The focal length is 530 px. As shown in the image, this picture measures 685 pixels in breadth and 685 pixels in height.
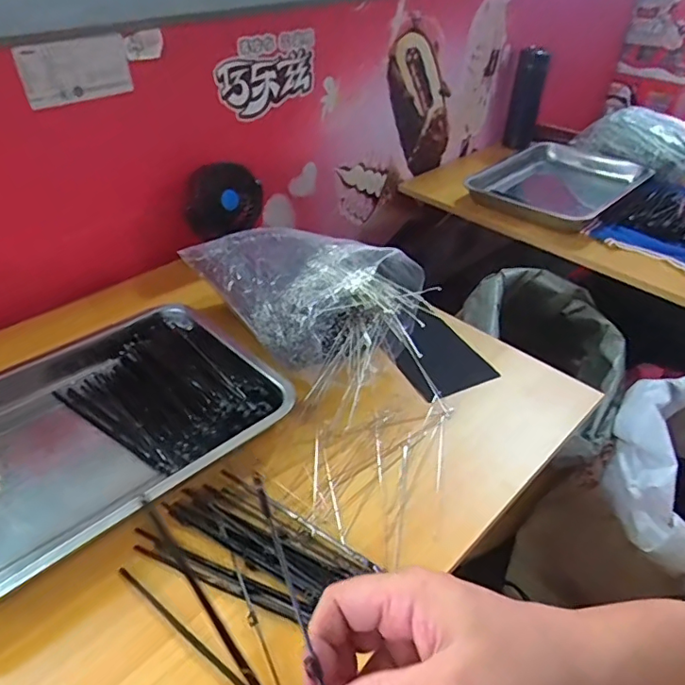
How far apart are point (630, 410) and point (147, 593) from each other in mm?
665

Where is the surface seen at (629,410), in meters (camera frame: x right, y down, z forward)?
(0.409, 0.097, 0.761)

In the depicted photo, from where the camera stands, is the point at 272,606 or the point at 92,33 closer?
the point at 272,606

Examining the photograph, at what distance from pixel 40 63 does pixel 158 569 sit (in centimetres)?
55.0

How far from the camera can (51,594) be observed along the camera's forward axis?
420mm

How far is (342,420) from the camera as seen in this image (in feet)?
1.773

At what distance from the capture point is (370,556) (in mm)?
435

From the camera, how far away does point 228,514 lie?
0.469 metres

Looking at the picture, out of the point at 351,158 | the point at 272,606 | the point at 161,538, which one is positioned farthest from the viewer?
the point at 351,158

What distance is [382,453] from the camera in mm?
525

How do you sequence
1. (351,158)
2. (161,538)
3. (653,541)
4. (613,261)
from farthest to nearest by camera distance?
(351,158), (613,261), (653,541), (161,538)

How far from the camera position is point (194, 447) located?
503 mm

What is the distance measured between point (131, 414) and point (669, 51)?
1733 mm

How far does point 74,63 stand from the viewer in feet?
2.031

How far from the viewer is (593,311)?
35.21 inches

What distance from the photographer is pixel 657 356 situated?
114.2cm

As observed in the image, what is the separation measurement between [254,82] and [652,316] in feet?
2.804

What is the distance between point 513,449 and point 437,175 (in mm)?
776

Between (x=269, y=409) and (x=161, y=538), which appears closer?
(x=161, y=538)

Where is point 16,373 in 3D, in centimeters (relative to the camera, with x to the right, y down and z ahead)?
(-37.7, 3.5, 61.9)

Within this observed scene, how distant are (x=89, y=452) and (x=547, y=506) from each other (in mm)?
671

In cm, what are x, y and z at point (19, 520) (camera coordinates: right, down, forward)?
(-28.1, 15.5, 46.6)
